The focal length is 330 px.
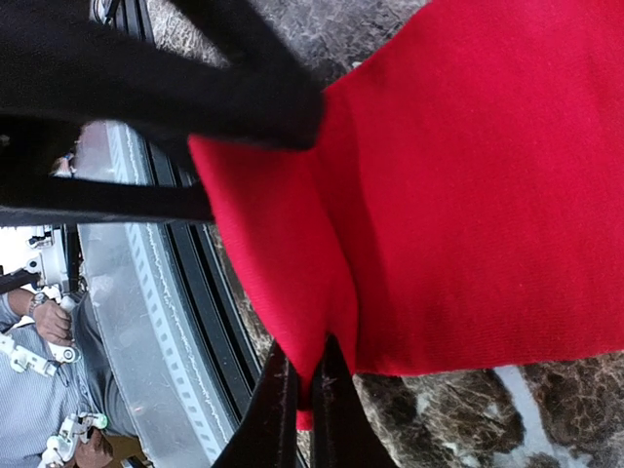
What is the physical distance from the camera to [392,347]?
80mm

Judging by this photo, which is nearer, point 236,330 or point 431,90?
point 431,90

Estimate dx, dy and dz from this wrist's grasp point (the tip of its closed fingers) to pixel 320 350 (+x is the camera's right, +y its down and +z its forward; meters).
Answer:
(0.003, -0.004, -0.010)

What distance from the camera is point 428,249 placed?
0.231 feet

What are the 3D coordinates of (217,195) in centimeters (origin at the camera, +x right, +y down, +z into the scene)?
(-2.0, -0.9, 7.6)

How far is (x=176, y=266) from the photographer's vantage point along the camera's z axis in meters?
0.185

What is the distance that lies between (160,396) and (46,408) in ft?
2.295

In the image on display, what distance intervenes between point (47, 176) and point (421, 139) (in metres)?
0.092

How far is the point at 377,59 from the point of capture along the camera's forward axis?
0.235 ft

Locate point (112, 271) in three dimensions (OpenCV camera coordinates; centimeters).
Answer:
(-20.4, 3.9, 31.8)

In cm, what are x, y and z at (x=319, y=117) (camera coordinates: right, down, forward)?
(0.3, -2.3, 6.2)

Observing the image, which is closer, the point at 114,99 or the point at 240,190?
the point at 114,99

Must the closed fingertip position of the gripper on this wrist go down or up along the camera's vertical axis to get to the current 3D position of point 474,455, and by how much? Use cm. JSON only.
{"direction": "down", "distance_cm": 2.9}

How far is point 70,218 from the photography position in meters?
0.073

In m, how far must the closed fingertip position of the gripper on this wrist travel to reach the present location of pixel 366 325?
0.017

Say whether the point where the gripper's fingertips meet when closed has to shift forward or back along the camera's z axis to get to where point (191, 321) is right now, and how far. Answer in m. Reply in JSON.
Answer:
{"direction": "forward", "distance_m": 0.099}

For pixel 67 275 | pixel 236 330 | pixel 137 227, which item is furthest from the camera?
pixel 67 275

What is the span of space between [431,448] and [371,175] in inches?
3.07

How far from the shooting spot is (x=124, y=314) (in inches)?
12.09

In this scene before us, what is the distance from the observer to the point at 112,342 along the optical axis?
0.413m

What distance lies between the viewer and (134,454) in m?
0.676

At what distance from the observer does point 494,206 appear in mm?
59

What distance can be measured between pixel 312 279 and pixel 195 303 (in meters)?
0.116

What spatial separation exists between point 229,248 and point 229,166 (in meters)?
0.019

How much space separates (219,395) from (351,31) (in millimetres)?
183

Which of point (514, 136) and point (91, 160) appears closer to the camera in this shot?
point (514, 136)

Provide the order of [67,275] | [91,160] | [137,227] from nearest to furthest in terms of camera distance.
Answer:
1. [137,227]
2. [91,160]
3. [67,275]
